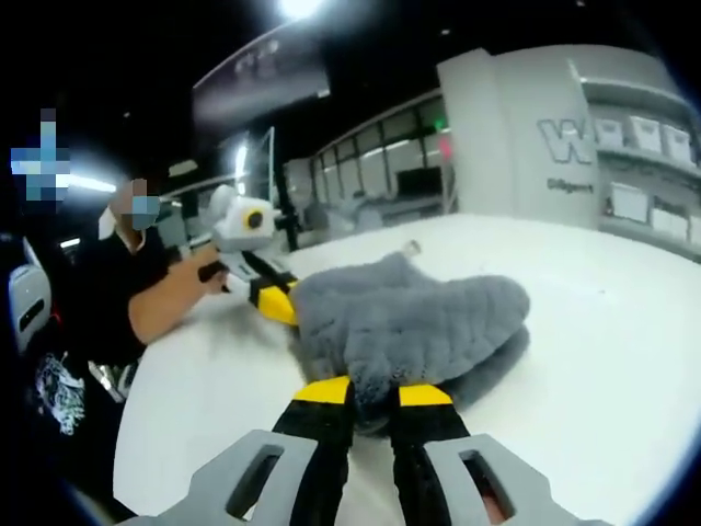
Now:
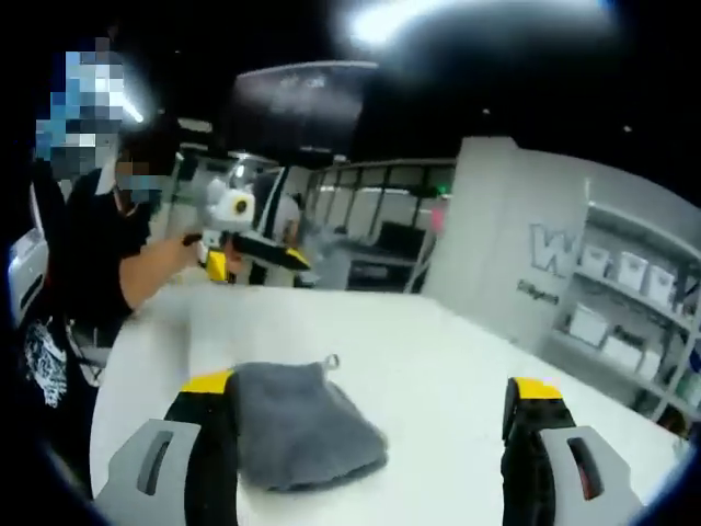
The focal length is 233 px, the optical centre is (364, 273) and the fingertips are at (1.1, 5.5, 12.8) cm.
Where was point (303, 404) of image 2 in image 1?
[401, 290]
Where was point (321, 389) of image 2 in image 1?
[416, 276]
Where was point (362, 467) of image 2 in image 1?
[506, 344]
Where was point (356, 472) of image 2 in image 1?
[502, 359]
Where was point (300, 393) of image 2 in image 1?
[391, 287]
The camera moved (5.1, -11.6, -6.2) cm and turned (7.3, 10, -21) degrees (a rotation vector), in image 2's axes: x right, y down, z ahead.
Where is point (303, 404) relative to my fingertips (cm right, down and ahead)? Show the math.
Match in image 1: (401, 290)
Lens distortion: too large to triangulate
Depth ≈ 25.0 cm
Right of the camera ≈ -7.6 cm
Down from the camera ≈ 16.3 cm
Offset = (right, down, depth) − fingertips = (-7.6, 16.3, 25.0) − (1.1, 5.5, 12.8) = (-8.7, 10.8, 12.2) cm
Is that point where the fingertips would close? no
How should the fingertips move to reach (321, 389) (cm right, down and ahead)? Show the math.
Match in image 1: (416, 276)
Lens distortion: too large to triangulate
Depth ≈ 28.6 cm
Right of the camera ≈ -5.9 cm
Down from the camera ≈ 15.8 cm
Offset = (right, down, depth) − fingertips = (-5.9, 15.8, 28.6) − (1.1, 5.5, 12.8) = (-7.0, 10.3, 15.8) cm
Is that point where the fingertips would close? no
